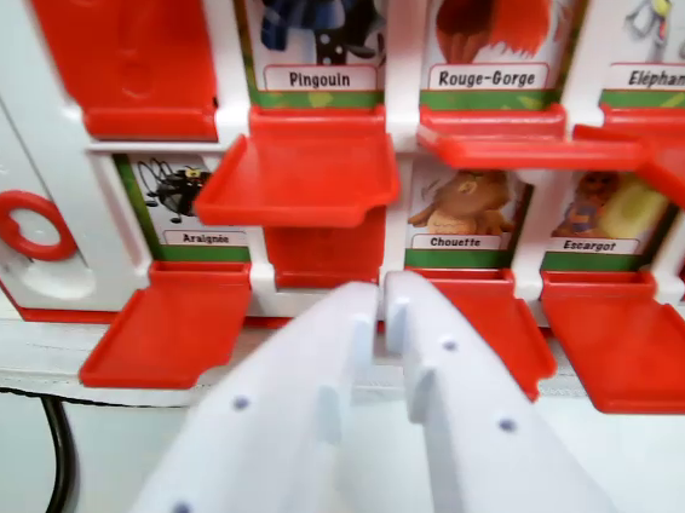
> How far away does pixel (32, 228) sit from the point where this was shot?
~10.1 cm
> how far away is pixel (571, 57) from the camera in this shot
~7.4 cm
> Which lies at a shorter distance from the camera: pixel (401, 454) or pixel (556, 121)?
pixel (556, 121)
